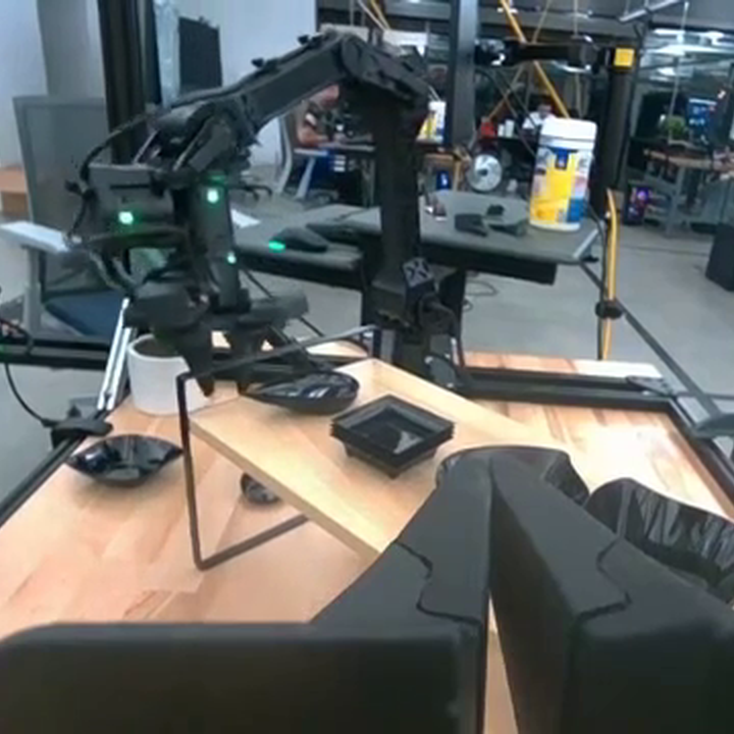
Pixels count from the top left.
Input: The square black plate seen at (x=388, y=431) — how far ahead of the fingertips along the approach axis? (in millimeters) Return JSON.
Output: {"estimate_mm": 319}
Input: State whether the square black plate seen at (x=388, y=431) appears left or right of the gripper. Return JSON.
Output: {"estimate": "left"}
